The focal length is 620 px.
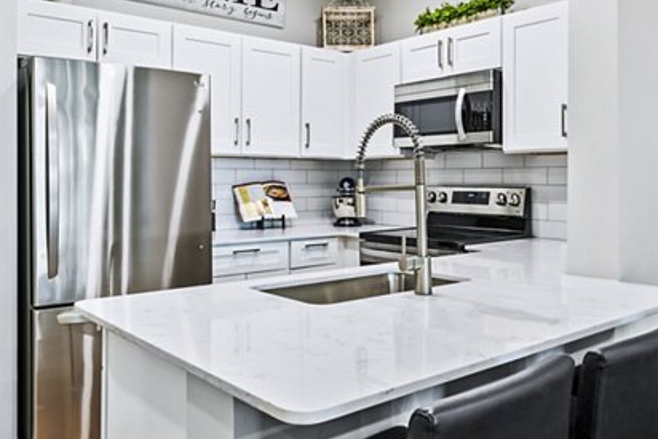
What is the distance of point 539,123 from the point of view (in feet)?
10.4

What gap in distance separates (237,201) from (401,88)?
1270 mm

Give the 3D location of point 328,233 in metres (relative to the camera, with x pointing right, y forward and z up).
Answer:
(0.00, 3.81, -0.09)

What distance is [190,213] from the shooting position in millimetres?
2944

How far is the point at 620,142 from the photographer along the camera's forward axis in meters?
1.95

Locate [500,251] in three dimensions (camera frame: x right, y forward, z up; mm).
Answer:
(787, 2869, -144)

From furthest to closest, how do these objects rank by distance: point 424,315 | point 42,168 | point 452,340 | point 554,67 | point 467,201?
point 467,201 > point 554,67 > point 42,168 > point 424,315 > point 452,340

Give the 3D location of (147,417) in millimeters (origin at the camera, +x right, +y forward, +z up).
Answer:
(-404, 1422, -440)

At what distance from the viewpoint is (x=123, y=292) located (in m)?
2.75

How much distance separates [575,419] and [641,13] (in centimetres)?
138

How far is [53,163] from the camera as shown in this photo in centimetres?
256

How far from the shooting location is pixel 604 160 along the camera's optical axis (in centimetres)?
197

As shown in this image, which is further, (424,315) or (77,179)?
(77,179)

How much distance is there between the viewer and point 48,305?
2.61 meters

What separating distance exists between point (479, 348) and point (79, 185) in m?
1.98

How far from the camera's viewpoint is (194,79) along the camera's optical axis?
2.96 metres

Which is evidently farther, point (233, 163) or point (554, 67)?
point (233, 163)

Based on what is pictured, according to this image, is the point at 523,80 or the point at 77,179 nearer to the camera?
the point at 77,179

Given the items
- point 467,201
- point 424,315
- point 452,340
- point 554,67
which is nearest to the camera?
point 452,340

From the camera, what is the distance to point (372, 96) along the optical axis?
4.05 metres

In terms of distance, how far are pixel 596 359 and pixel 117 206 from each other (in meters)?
2.08

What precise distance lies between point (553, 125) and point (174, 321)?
2.34 m

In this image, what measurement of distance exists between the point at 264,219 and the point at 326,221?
0.63 meters
